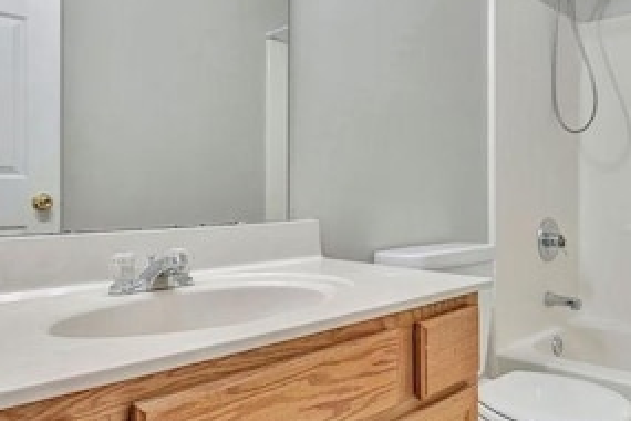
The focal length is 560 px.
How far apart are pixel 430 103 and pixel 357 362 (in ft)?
3.57

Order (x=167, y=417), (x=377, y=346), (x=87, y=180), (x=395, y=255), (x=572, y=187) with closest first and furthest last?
(x=167, y=417) → (x=377, y=346) → (x=87, y=180) → (x=395, y=255) → (x=572, y=187)

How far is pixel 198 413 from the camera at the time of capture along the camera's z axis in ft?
2.27

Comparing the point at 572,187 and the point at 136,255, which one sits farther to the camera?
the point at 572,187

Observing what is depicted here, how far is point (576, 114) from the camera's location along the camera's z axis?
230 centimetres

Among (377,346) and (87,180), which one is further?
(87,180)

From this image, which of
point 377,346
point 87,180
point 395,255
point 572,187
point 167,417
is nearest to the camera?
point 167,417

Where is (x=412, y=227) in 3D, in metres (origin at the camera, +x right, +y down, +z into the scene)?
(0.31, 0.05, 1.68)

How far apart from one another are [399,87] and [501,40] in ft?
1.84

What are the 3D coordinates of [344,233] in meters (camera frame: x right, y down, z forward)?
(0.09, 0.06, 1.51)

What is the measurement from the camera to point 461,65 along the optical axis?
182cm

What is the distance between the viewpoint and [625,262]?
216cm

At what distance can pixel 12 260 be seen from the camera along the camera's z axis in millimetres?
1052

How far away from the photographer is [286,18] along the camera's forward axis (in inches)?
55.5

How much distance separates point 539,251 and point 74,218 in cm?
163

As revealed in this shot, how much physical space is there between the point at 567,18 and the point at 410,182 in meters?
1.24

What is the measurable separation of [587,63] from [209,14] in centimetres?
175

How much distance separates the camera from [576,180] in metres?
2.31

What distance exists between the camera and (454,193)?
1.80 metres

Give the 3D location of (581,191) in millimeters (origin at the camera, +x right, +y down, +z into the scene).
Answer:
(1200, -86, 2319)

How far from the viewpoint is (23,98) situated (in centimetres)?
110

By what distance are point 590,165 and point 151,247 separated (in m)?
1.91
